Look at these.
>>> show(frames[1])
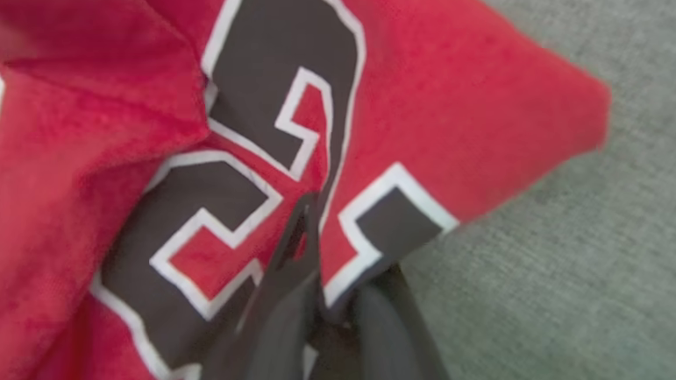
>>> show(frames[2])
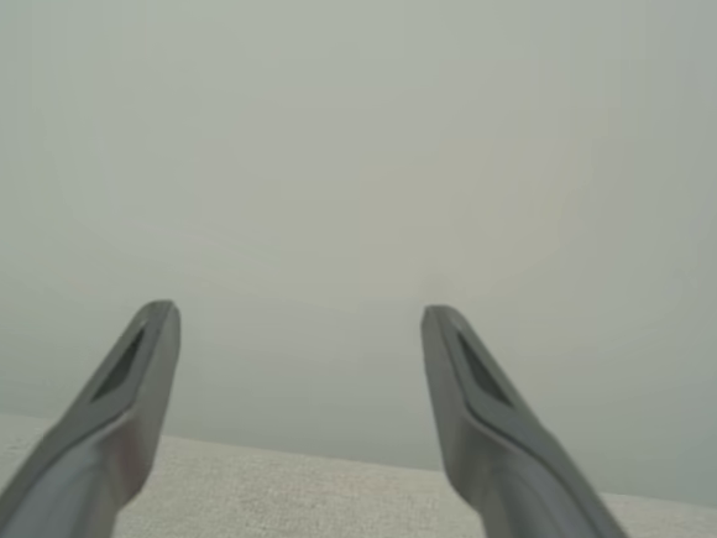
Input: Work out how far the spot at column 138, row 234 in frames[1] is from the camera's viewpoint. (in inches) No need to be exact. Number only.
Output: 4
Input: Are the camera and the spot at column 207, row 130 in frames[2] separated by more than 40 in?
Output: no
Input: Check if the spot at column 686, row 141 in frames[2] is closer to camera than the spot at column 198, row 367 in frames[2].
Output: yes
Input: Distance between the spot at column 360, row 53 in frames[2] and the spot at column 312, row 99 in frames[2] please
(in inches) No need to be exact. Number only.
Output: 2
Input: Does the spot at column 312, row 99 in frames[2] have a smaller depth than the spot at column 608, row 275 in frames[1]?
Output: no
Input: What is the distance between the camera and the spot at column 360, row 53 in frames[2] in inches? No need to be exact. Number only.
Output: 21
